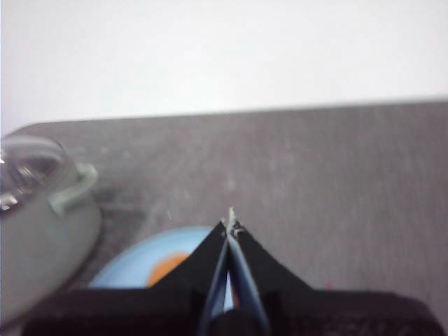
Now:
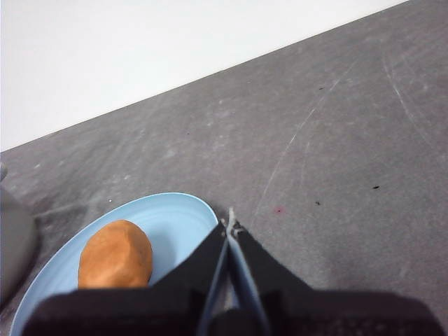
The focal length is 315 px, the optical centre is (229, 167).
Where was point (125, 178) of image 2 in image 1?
[185, 195]
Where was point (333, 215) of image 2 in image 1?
hidden
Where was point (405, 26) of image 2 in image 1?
out of view
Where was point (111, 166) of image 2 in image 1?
[173, 177]
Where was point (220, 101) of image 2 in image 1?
[286, 143]
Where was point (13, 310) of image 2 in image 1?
hidden
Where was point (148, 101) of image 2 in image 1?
[215, 116]
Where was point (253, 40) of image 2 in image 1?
[331, 88]
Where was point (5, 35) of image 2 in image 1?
[107, 24]
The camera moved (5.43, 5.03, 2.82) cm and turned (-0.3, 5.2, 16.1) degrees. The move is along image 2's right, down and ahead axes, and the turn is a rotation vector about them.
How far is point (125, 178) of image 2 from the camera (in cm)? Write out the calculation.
In image 1: (185, 195)
Lens distortion: small
Corrected for the turn = (185, 195) rotated by (0.3, -5.2, -16.1) degrees = (165, 209)
Disparity in x = 165 - 125 = 40 px
Pixels from centre = 165 - 229 = -64 px
Depth = (focal length × move right - pixels from centre × move ahead) / disparity = (315 × 5.43 - (-64) × 2.82) / 40 = (1710.45 - (-180.48)) / 40 = 1890.93 / 40 = 47.3 cm
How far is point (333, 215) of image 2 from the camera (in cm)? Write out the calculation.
In image 1: hidden, so can't triangulate
Estimated depth ≈ 27.4 cm
